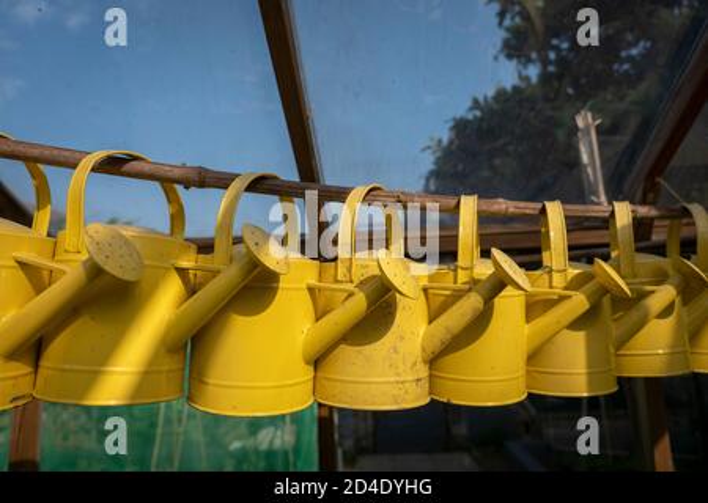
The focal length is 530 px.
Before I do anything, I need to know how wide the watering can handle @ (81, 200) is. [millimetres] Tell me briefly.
The real-world width of the watering can handle @ (81, 200) is close to 123 mm.
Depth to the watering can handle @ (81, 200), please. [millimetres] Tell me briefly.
The camera is separated from the watering can handle @ (81, 200) by 572 mm.
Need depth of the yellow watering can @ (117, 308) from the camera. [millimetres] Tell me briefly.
The yellow watering can @ (117, 308) lies at roughly 566 mm from the camera.
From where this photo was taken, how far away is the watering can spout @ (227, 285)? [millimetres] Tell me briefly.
Looking through the camera, the watering can spout @ (227, 285) is about 563 mm away.
